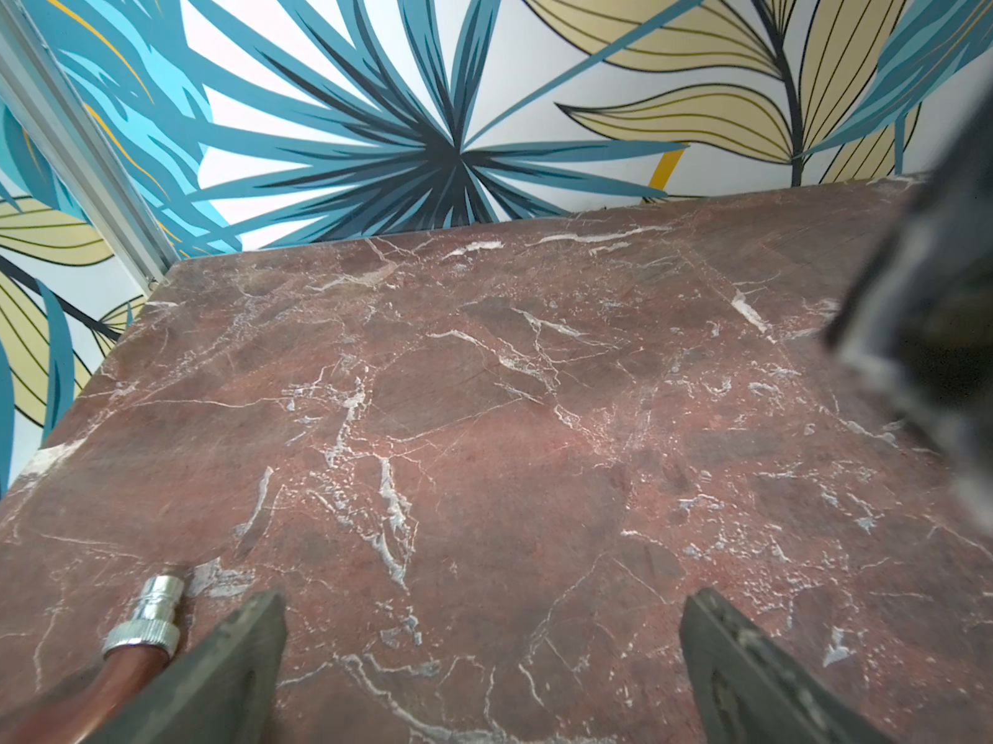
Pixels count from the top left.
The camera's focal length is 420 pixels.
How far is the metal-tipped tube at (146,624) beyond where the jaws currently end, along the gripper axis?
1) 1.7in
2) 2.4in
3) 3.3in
1) 1.7in
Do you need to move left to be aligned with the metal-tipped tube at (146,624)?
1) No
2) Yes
2) Yes
